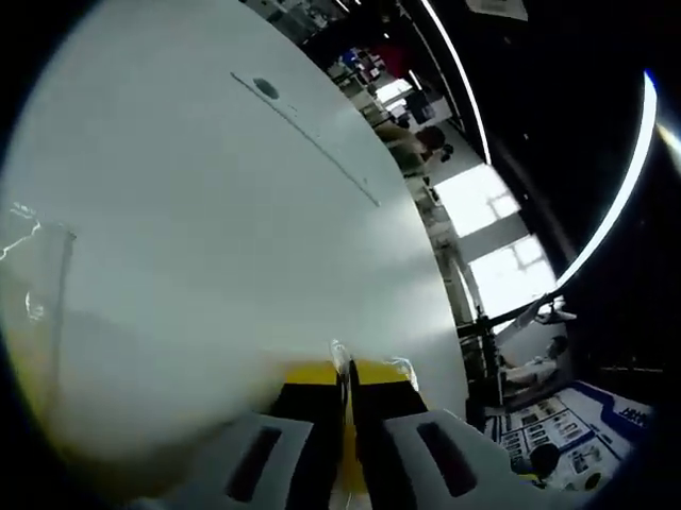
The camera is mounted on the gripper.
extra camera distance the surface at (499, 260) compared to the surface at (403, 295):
352cm
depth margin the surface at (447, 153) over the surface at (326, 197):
269cm
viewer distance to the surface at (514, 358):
295cm
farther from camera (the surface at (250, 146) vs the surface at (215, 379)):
the surface at (250, 146)
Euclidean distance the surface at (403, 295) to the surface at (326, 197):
17cm
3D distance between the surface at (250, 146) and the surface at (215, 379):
16cm
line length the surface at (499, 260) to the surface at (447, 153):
248cm
